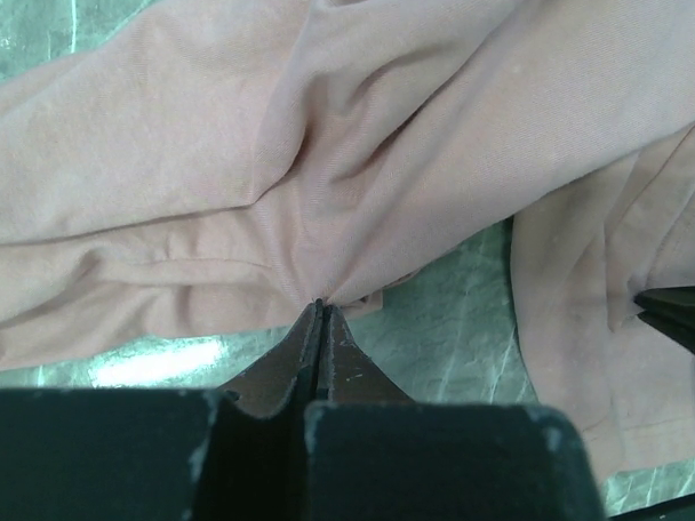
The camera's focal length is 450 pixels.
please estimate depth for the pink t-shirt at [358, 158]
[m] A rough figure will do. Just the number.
0.17

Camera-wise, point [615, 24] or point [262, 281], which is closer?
point [615, 24]

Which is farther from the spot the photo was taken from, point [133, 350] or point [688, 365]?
point [688, 365]

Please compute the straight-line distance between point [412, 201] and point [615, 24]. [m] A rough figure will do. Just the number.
0.09

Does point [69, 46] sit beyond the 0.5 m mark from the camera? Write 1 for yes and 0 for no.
0

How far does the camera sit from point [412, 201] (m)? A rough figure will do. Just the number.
0.17

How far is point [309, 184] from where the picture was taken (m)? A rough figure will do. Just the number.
0.18

